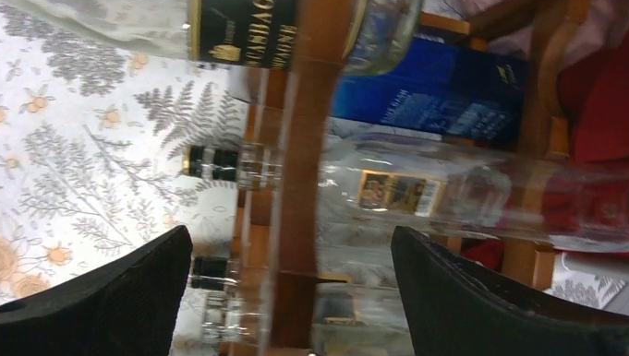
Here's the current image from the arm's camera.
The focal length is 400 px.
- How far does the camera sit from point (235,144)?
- Its depth is about 384 millimetres.
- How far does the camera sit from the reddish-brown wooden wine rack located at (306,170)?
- Its depth is about 145 millimetres.
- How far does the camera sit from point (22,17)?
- Its depth is about 335 millimetres.
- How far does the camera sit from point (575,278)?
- Its depth is about 488 millimetres.
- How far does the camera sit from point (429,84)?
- Its depth is about 344 millimetres.
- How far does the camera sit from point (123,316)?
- Its depth is about 86 millimetres.
